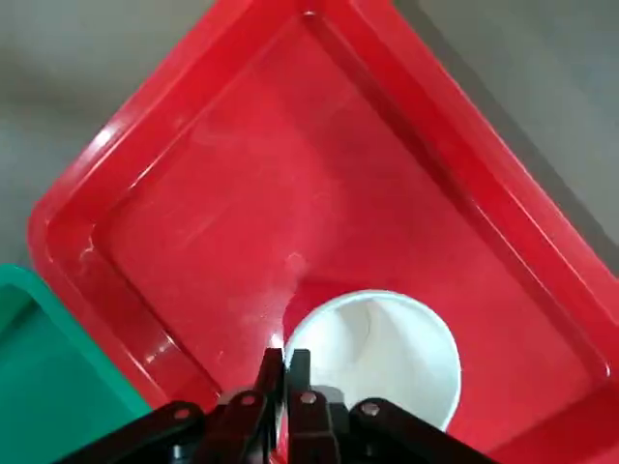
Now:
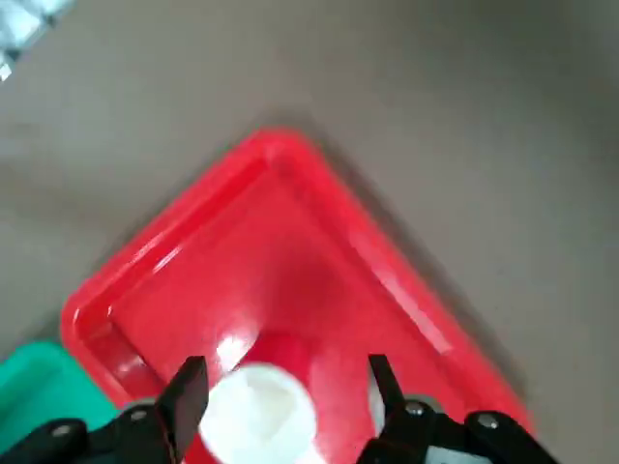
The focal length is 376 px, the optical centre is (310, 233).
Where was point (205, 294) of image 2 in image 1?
[216, 206]
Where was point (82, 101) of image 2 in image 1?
out of view
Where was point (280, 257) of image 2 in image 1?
[315, 146]
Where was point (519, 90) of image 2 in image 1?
out of view
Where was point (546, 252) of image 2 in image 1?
out of view
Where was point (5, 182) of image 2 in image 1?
out of view
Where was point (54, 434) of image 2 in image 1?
on the gripper
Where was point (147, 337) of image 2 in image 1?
[145, 269]
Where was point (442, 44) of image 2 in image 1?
out of view
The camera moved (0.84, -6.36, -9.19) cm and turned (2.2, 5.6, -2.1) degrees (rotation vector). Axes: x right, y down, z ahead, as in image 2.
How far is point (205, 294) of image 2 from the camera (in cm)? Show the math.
In image 1: (216, 206)
Lens distortion: small
Without the rotation = (216, 206) rotated by (-2.2, -5.6, 2.1) degrees = (177, 216)
Parallax in y = 216 - 294 = -78 px
Pixels from centre = 216 - 233 = -17 px
Depth = (focal length * move down - pixels from centre * move ahead) / parallax = (376 * (-6.36) - (-17) * (-9.19)) / (-78) = (-2391.36 - 156.23) / (-78) = -2547.59 / (-78) = 32.7 cm
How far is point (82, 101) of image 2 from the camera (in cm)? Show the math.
In image 1: out of view, so can't triangulate
Depth ~ 31.6 cm
